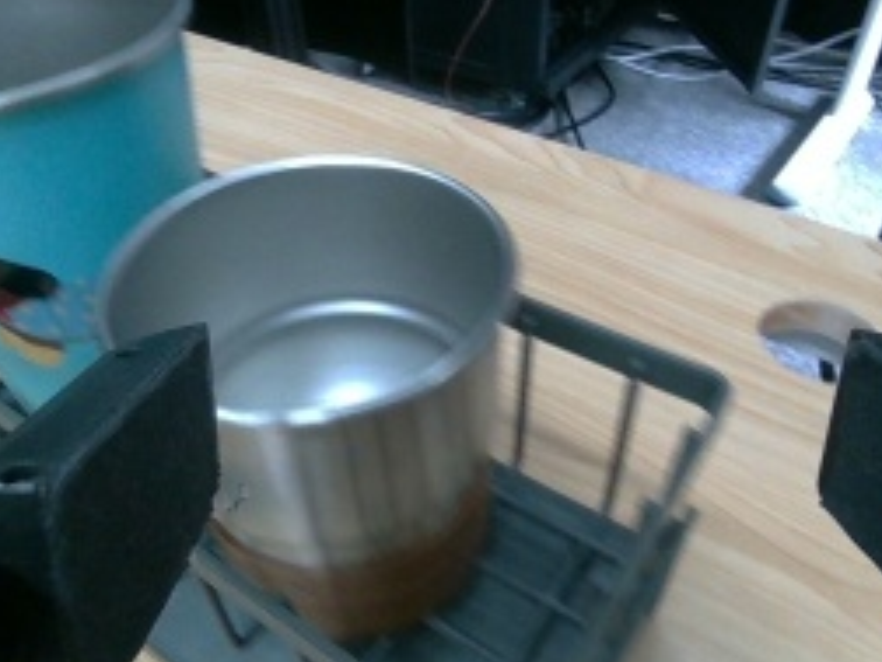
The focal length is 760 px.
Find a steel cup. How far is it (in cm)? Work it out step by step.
Pixel: (337, 376)
Endpoints: (240, 171), (472, 570)
Size in the image = √((472 - 240)² + (570 - 171)²) = 462 px
Real size ≈ 10.9 cm
Depth = focal length · real size / size in the image = 760 · 10.9 / 462 = 17.9 cm
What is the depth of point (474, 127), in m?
0.447
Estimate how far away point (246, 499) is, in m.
0.137
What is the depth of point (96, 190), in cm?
15.7
